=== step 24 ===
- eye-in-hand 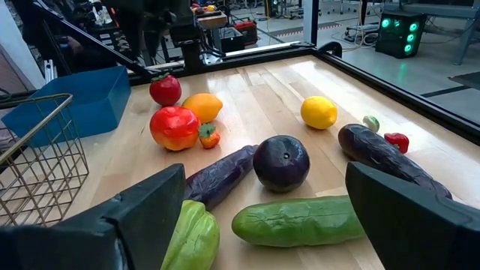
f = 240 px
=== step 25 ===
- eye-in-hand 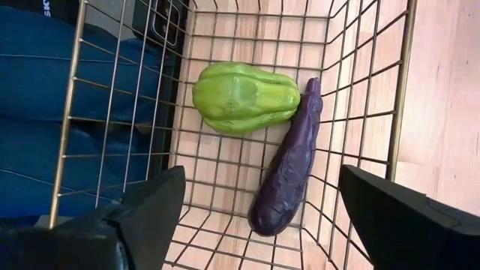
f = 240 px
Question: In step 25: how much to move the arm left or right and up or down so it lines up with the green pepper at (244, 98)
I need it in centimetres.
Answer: 0.6 centimetres left and 0.9 centimetres up.

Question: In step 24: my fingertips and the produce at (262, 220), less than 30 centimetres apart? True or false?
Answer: True.

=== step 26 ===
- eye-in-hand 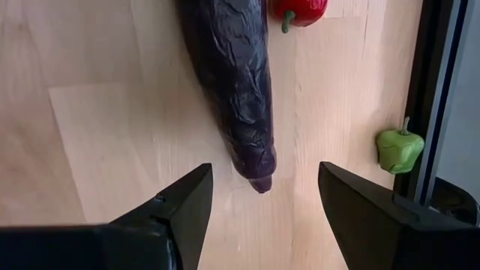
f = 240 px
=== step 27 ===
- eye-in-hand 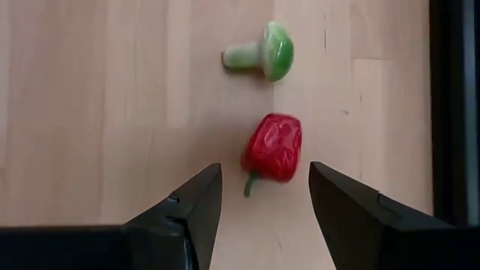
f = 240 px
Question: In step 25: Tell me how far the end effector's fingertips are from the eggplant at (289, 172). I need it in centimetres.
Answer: The eggplant at (289, 172) is 12.5 centimetres away.

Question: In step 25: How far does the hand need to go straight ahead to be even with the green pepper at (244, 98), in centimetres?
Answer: 12.2 centimetres.

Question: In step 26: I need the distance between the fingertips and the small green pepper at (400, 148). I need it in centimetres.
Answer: roughly 12.6 centimetres

